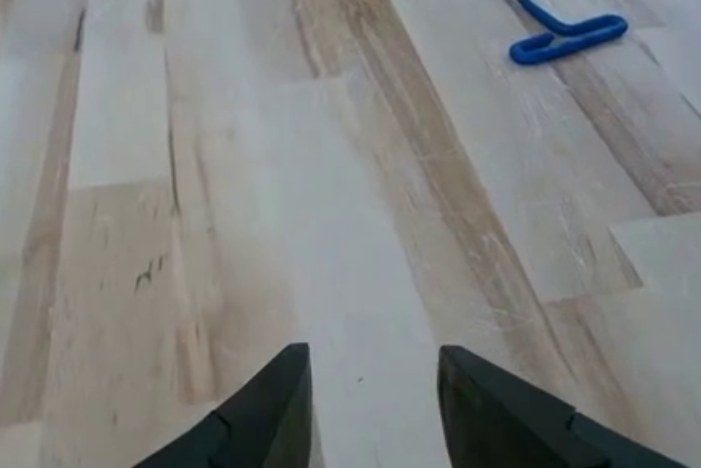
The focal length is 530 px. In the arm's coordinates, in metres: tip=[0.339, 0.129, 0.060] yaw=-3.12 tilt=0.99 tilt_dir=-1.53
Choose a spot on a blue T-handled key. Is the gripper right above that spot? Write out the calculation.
Blue T-handled key: pixel (602, 30)
Spot straight below the gripper: (368, 466)
Gap right in the picture ≈ 0.143 m
Gap up in the picture ≈ 0.242 m
Picture right, in the arm's axes = (cos(yaw), sin(yaw)) = (cos(-3.12), sin(-3.12)) = (-1.000, -0.022)
Picture up, in the arm's axes = (-sin(yaw), cos(yaw)) = (0.022, -1.000)
Move = gap right × picture right + gap up × picture up = 0.143 × (-1.000, -0.022) + 0.242 × (0.022, -1.000) = (-0.138, -0.245) m
Goal = tip + move = (0.339, 0.129) + (-0.138, -0.245) = (0.201, -0.116) m
Length of the move = √((-0.138)² + (-0.245)²) = 0.281 m
Lined up (within 0.02 m)? 0.281 ≥ 0.02, so no
